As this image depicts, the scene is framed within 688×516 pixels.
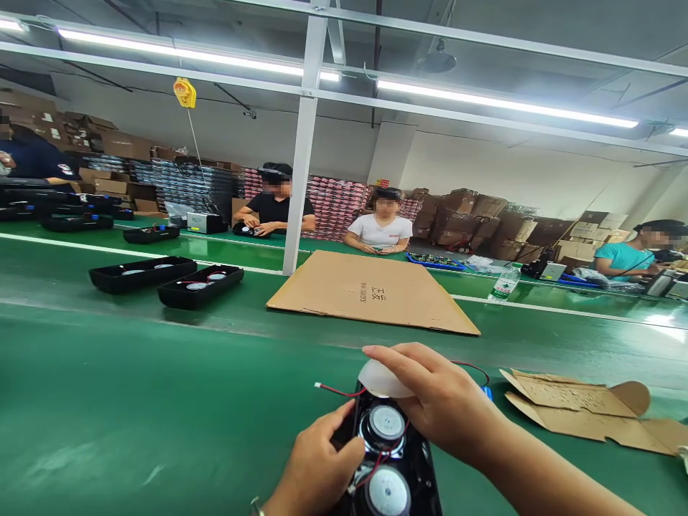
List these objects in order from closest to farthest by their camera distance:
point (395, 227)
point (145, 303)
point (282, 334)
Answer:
1. point (282, 334)
2. point (145, 303)
3. point (395, 227)

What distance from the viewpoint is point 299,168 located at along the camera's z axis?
725 millimetres

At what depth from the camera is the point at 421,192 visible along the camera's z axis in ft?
18.007

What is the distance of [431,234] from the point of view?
552.8cm

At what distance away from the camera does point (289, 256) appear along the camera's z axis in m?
0.861

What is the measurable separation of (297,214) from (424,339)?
64.1cm

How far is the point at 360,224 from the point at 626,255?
240.1 centimetres

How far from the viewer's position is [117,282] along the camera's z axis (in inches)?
26.46

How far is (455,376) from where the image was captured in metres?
0.187

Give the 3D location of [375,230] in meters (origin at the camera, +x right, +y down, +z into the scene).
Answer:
(0.226, -0.252, 1.583)

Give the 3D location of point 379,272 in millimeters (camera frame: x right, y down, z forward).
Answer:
(162, 88, 1015)

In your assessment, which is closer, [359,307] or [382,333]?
[382,333]

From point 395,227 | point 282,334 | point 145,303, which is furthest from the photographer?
point 395,227

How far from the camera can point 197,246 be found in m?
1.469

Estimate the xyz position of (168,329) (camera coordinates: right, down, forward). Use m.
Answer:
(-0.393, 0.212, 0.529)

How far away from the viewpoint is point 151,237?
47.49 inches

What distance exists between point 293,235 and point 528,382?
2.686 ft

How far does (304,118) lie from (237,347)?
81.8 cm

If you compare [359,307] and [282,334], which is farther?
[359,307]

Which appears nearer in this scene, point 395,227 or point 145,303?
point 145,303

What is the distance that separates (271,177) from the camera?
142.8cm

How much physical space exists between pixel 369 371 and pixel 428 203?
18.866 ft

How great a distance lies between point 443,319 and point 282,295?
0.504 m
